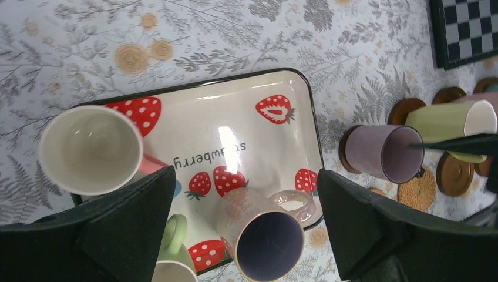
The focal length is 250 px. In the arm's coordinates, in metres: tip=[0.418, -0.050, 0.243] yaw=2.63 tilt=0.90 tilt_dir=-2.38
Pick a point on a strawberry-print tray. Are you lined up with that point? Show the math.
Strawberry-print tray: pixel (227, 127)
Going straight down, the gripper lands at: (193, 152)
Error right in the picture ≈ 0.049 m
Error up in the picture ≈ 0.035 m
Picture right, in the arm's axes = (cos(yaw), sin(yaw)) = (cos(2.63), sin(2.63)) = (-0.872, 0.490)
Picture up, in the arm's axes = (-sin(yaw), cos(yaw)) = (-0.490, -0.872)
Move = error right · picture right + error up · picture up = 0.049 · (-0.872, 0.490) + 0.035 · (-0.490, -0.872) = (-0.060, -0.007) m
New position = tip + move = (0.418, -0.050) + (-0.060, -0.007) = (0.358, -0.057) m
Distance to move = √((-0.060)² + (-0.007)²) = 0.060 m
Lined up (within 0.02 m)? 0.060 ≥ 0.02, so no
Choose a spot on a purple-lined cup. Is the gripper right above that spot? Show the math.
Purple-lined cup: pixel (398, 164)
Going straight down, the gripper lands at: (193, 152)
Error right in the picture ≈ 0.323 m
Error up in the picture ≈ -0.022 m
Picture right, in the arm's axes = (cos(yaw), sin(yaw)) = (cos(2.63), sin(2.63)) = (-0.872, 0.490)
Picture up, in the arm's axes = (-sin(yaw), cos(yaw)) = (-0.490, -0.872)
Move = error right · picture right + error up · picture up = 0.323 · (-0.872, 0.490) + (-0.022) · (-0.490, -0.872) = (-0.271, 0.177) m
New position = tip + move = (0.418, -0.050) + (-0.271, 0.177) = (0.147, 0.127) m
Distance to move = √((-0.271)² + 0.177²) = 0.324 m
Lined up (within 0.02 m)? 0.324 ≥ 0.02, so no
